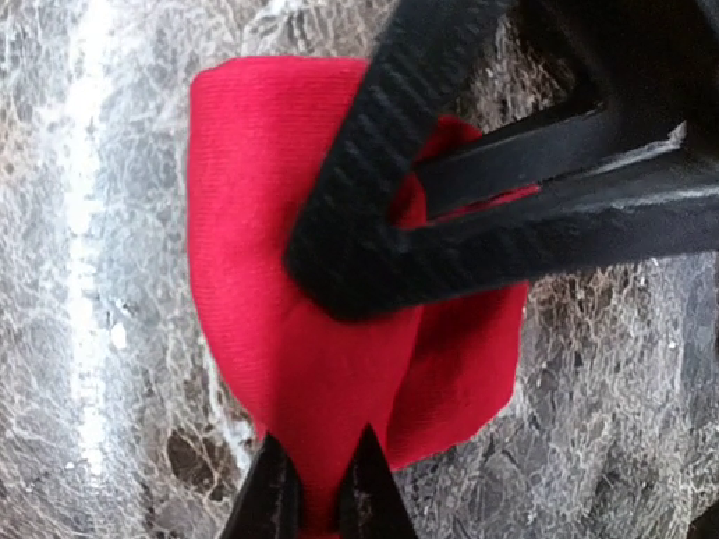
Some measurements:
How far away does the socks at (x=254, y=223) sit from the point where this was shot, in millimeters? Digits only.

66

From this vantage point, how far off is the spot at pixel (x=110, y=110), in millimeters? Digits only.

82

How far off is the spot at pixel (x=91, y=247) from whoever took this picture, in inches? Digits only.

3.3

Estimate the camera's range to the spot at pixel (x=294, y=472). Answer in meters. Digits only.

0.067

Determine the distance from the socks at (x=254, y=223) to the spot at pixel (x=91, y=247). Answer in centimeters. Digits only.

4.2

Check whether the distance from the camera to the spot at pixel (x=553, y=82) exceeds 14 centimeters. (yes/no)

No.

